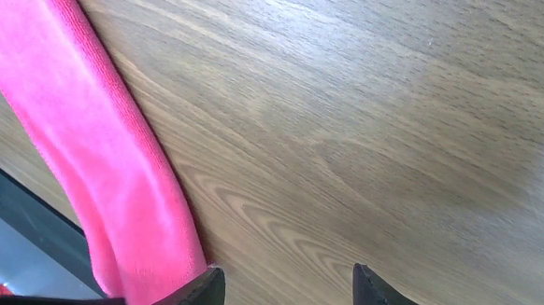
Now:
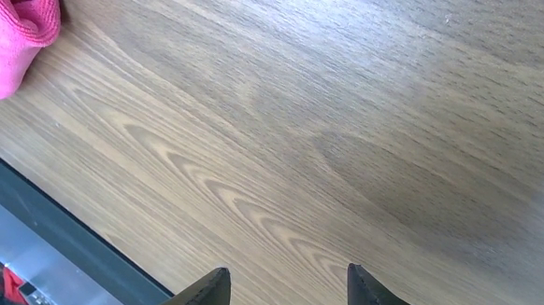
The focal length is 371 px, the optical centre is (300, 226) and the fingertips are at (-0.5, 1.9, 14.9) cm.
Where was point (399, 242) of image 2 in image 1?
[396, 238]
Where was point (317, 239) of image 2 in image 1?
[320, 239]
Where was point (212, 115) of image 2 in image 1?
[224, 128]
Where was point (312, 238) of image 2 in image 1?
[315, 238]
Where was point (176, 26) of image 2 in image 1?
[193, 50]
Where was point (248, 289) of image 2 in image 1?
[254, 292]
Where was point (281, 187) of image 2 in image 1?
[287, 191]
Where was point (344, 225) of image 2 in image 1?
[345, 224]
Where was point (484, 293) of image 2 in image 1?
[473, 281]
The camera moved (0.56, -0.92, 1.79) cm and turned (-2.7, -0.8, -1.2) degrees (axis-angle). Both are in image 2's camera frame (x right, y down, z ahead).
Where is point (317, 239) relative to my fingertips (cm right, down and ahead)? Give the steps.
In image 1: (320, 239)
Lens distortion: small
Without the rotation = (320, 239) rotated by (2.7, 0.8, 1.2) degrees = (325, 222)
Disparity in y = 222 - 239 = -17 px
Pixels from centre = 222 - 226 = -4 px
Depth = (focal length × move down - pixels from centre × move ahead) / disparity = (371 × (-0.92) - (-4) × 1.79) / (-17) = (-341.32 - (-7.16)) / (-17) = -334.16 / (-17) = 19.7 cm
Right of the camera = (x - centre x) × depth / focal length = (317 - 300) × 19.7 / 371 = 0.9 cm
Down from the camera = (y - centre y) × depth / focal length = (239 - 226) × 19.7 / 371 = 0.7 cm
From the fingertips = (right, down, depth) - fingertips = (0.9, 0.7, 19.7) - (-0.5, 1.9, 14.9) = (1.4, -1.2, 4.8) cm
Between the fingers? no
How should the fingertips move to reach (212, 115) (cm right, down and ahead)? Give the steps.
In image 1: (224, 128)
Lens distortion: small
Without the rotation = (224, 128) rotated by (2.7, 0.8, 1.2) degrees = (231, 108)
Disparity in x = 231 - 212 = 19 px
Pixels from centre = 231 - 300 = -69 px
Depth = (focal length × move right - pixels from centre × move ahead) / disparity = (371 × 0.56 - (-69) × 1.79) / 19 = (207.76 - (-123.51)) / 19 = 331.27 / 19 = 17.4 cm
Right of the camera = (x - centre x) × depth / focal length = (212 - 300) × 17.4 / 371 = -4.1 cm
Down from the camera = (y - centre y) × depth / focal length = (115 - 226) × 17.4 / 371 = -5.2 cm
From the fingertips = (right, down, depth) - fingertips = (-4.1, -5.2, 17.4) - (-0.5, 1.9, 14.9) = (-3.6, -7.1, 2.5) cm
Between the fingers? no
